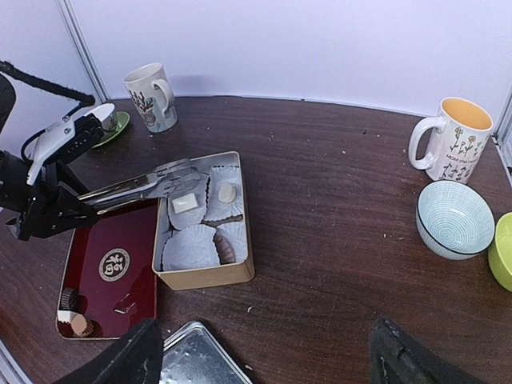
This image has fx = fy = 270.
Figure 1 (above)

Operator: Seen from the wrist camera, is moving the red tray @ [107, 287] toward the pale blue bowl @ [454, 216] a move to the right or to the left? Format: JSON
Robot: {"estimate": "right"}
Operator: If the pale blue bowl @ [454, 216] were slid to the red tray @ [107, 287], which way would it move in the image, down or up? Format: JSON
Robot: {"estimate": "down"}
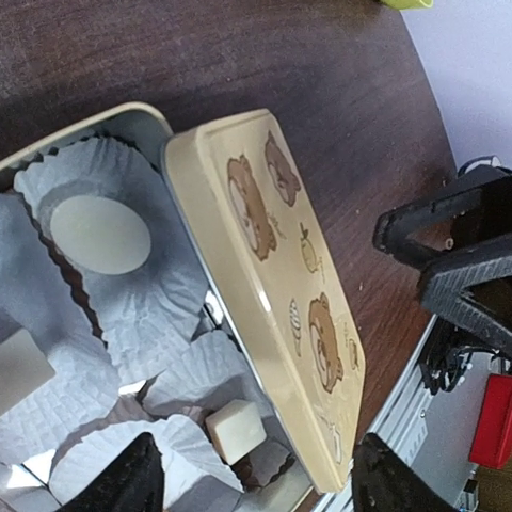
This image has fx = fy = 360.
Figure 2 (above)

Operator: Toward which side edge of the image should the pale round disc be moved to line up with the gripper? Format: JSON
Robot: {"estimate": "right"}
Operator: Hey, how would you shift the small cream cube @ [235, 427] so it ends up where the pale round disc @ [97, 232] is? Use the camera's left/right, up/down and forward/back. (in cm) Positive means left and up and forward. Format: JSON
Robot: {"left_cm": 4.8, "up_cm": 9.2, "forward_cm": -4.4}
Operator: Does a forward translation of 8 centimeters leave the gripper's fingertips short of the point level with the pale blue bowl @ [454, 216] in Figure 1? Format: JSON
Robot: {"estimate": true}
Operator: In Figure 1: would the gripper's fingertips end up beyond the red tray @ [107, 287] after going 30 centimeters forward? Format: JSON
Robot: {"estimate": true}
